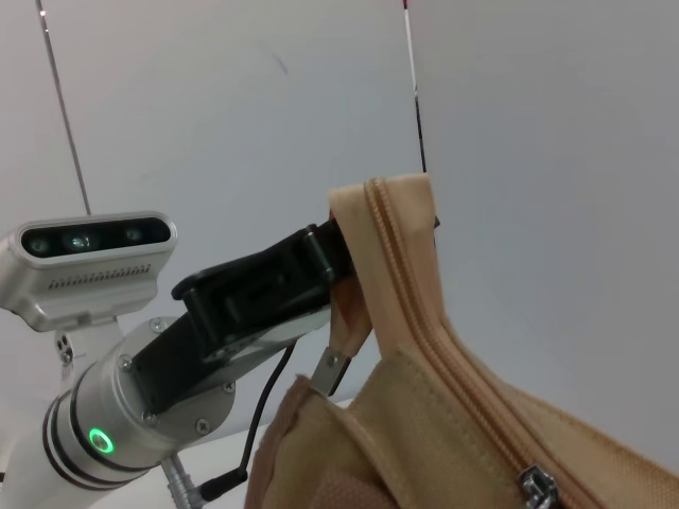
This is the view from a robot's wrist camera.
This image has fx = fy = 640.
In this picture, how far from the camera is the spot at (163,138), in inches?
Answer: 28.6 inches.
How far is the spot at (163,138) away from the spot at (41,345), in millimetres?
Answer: 272 millimetres.
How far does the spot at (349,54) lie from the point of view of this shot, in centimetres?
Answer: 78.2 centimetres.
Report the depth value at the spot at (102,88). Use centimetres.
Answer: 69.7 centimetres.
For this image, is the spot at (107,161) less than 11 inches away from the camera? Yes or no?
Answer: No.
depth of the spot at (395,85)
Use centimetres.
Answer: 80.9 centimetres.
